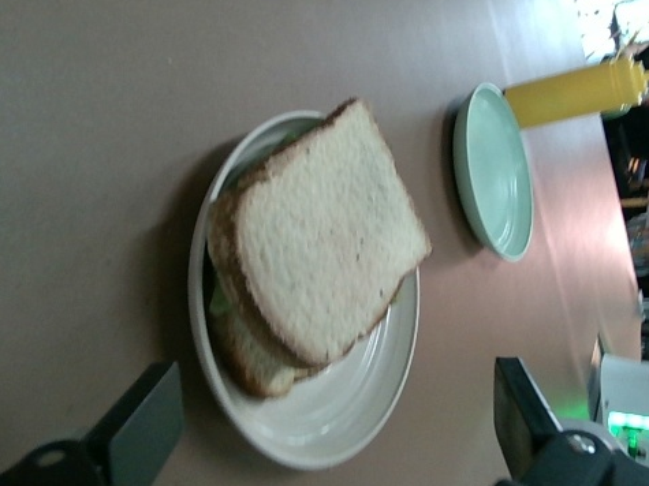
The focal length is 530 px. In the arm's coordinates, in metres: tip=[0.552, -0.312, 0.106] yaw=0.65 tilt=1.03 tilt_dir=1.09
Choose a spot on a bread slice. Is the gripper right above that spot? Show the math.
Bread slice: pixel (317, 236)
Where the gripper would land: (128, 360)
Offset right in the picture ~ 0.068 m
Offset up in the picture ~ 0.056 m
Picture right, in the arm's axes = (cos(yaw), sin(yaw)) = (cos(0.65), sin(0.65)) = (0.796, 0.605)
Picture up, in the arm's axes = (-sin(yaw), cos(yaw)) = (-0.605, 0.796)
Move = offset right * picture right + offset up * picture up = 0.068 * (0.796, 0.605) + 0.056 * (-0.605, 0.796) = (0.020, 0.086) m
Target = tip + move = (0.552, -0.312) + (0.020, 0.086) = (0.572, -0.226) m
Length of the move = sqrt(0.020**2 + 0.086**2) = 0.088 m
Lined up (within 0.02 m)? 0.088 >= 0.02, so no
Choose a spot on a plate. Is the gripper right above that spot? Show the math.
Plate: pixel (313, 427)
Where the gripper would land: (128, 360)
Offset right in the picture ~ 0.111 m
Offset up in the picture ~ -0.043 m
Picture right, in the arm's axes = (cos(yaw), sin(yaw)) = (cos(0.65), sin(0.65)) = (0.796, 0.605)
Picture up, in the arm's axes = (-sin(yaw), cos(yaw)) = (-0.605, 0.796)
Move = offset right * picture right + offset up * picture up = 0.111 * (0.796, 0.605) + (-0.043) * (-0.605, 0.796) = (0.114, 0.033) m
Target = tip + move = (0.552, -0.312) + (0.114, 0.033) = (0.666, -0.279) m
Length of the move = sqrt(0.114**2 + 0.033**2) = 0.119 m
Lined up (within 0.02 m)? 0.119 >= 0.02, so no
